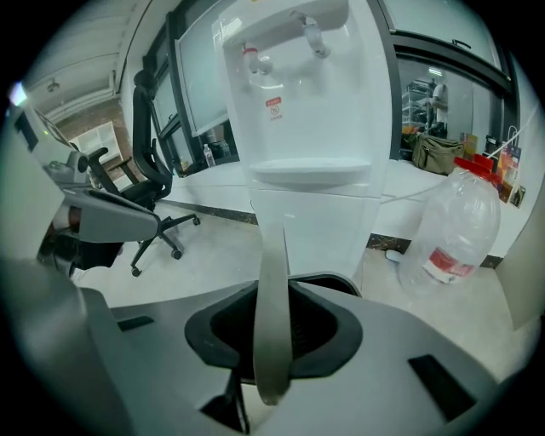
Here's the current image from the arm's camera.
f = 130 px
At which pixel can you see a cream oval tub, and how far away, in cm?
not visible

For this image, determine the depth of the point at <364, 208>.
20.3 centimetres

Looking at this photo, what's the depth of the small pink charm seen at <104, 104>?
not in view

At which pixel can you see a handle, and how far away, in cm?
<272, 306>, 7.8 centimetres

